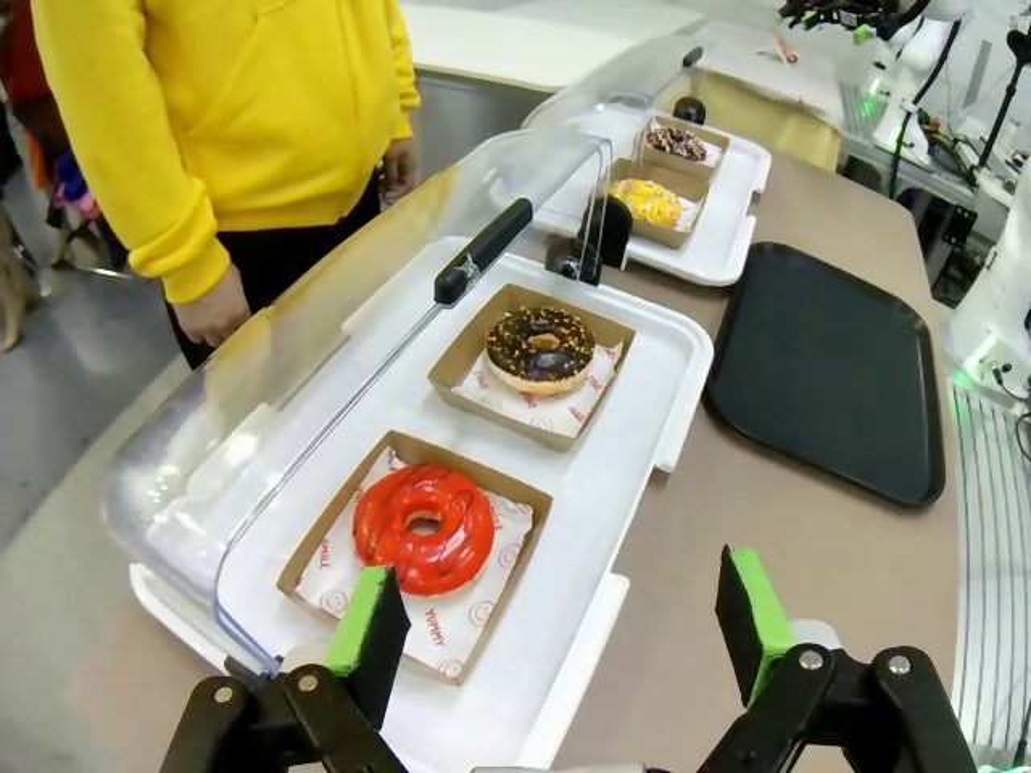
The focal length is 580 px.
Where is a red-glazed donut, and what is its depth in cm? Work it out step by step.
Location: (435, 564)
Endpoints: (353, 530), (493, 530)
Span in the image = 493 - 353 = 140 px
Physical span ~ 9.0 cm
Depth = focal length * physical span / span in the image = 580 * 9.0 / 140 = 37.3 cm
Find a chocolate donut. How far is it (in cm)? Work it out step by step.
Location: (538, 347)
Endpoints: (487, 351), (593, 351)
Span in the image = 593 - 487 = 106 px
Physical span ~ 8.8 cm
Depth = focal length * physical span / span in the image = 580 * 8.8 / 106 = 48.2 cm
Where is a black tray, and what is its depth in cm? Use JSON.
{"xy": [822, 374], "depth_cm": 54.5}
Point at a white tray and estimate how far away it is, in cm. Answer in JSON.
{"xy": [448, 728], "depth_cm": 30.6}
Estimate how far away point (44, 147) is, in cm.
136.0
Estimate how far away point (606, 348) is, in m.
0.528
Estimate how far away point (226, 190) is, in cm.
56.8
